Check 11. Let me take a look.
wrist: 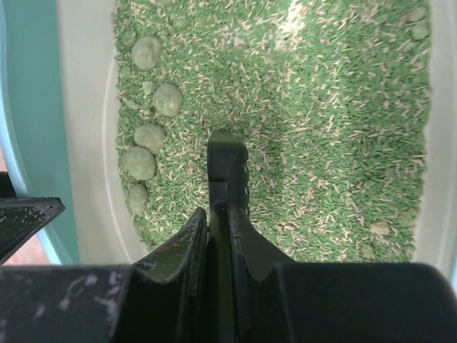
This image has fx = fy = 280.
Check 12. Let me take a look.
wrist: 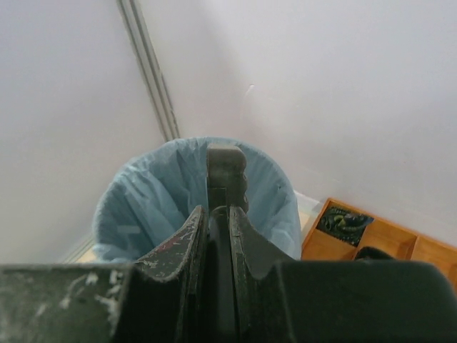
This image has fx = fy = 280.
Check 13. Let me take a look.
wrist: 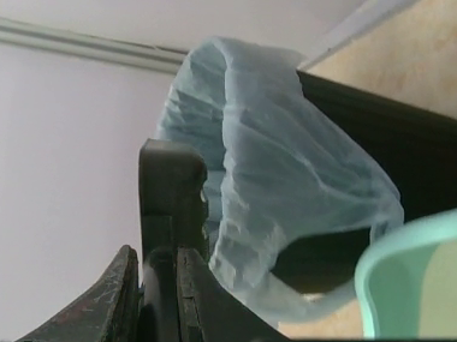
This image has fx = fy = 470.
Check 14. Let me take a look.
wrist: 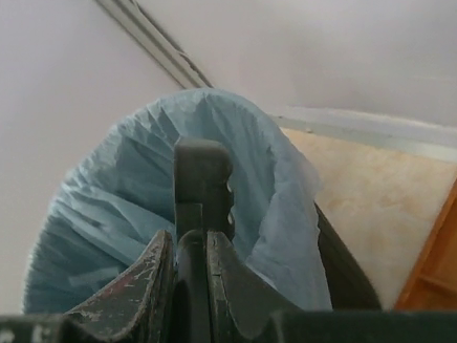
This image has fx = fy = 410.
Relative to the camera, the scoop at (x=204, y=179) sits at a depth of 184 millimetres.
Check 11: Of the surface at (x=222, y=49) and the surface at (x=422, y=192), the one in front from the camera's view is the surface at (x=422, y=192).
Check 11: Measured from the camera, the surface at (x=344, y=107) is 231 millimetres away.
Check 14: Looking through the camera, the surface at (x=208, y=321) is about 103 millimetres away.
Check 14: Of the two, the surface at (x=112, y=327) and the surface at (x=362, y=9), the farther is the surface at (x=362, y=9).
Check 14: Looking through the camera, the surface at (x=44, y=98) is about 564 millimetres away.
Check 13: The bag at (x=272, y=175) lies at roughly 318 millimetres from the camera.
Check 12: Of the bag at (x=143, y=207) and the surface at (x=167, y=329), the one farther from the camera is the bag at (x=143, y=207).
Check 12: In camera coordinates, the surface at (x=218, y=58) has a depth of 531 millimetres.
